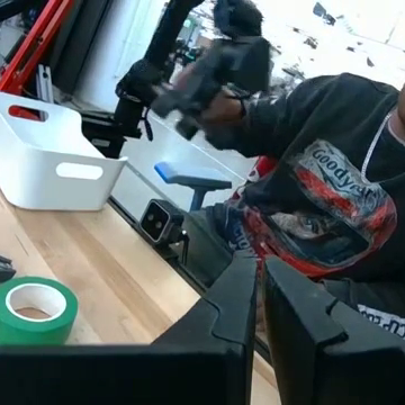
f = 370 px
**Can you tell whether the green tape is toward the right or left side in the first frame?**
left

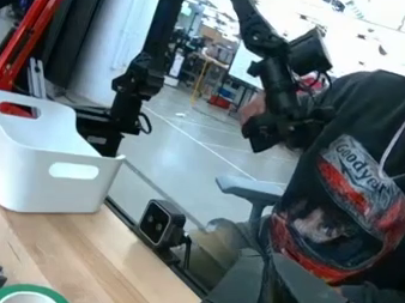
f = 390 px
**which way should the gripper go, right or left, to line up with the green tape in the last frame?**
left

